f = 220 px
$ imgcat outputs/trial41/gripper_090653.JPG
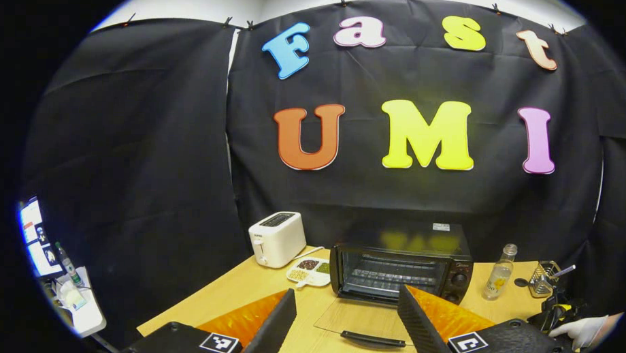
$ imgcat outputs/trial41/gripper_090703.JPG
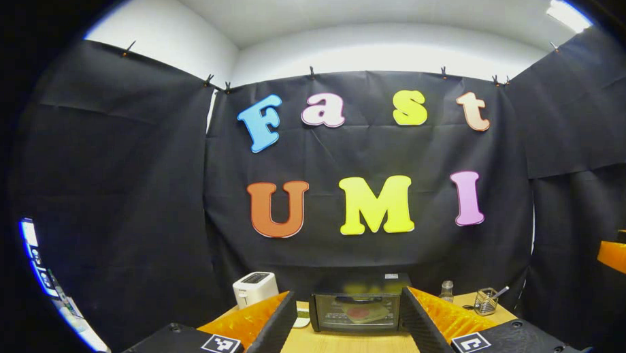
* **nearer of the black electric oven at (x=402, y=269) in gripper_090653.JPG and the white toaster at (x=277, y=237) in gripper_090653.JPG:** the black electric oven
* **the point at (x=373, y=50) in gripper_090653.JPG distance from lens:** 30.0 inches
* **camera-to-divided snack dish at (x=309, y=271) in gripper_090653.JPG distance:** 24.5 inches
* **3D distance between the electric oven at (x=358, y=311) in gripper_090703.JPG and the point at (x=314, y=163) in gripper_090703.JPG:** 30.9 inches
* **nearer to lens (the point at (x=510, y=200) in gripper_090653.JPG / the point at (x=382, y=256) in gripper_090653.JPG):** the point at (x=382, y=256) in gripper_090653.JPG
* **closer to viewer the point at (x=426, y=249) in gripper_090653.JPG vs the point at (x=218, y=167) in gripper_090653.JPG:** the point at (x=426, y=249) in gripper_090653.JPG
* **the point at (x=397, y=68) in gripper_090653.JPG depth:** 28.9 inches
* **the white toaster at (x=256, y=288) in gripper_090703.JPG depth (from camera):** 27.6 inches
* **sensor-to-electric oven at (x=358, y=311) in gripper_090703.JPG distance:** 21.5 inches
